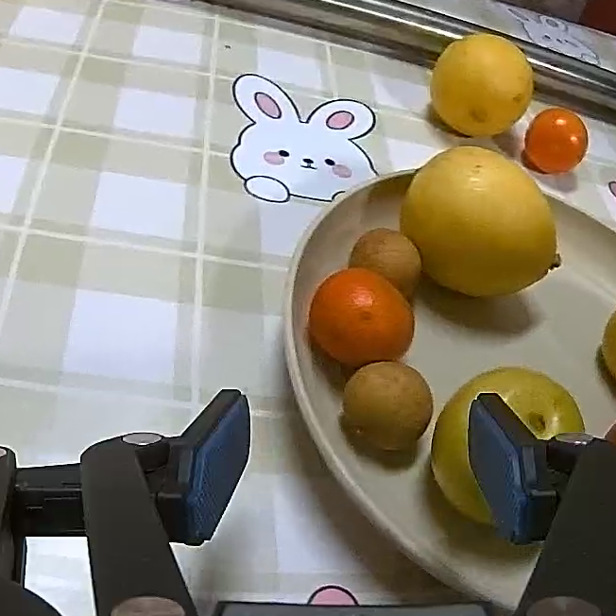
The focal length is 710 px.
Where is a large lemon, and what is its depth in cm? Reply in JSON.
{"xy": [476, 220], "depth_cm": 24.7}
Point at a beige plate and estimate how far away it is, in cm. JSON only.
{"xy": [550, 327], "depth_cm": 28.3}
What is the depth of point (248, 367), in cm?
22.8
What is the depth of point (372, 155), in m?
0.338
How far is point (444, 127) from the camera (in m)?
0.381
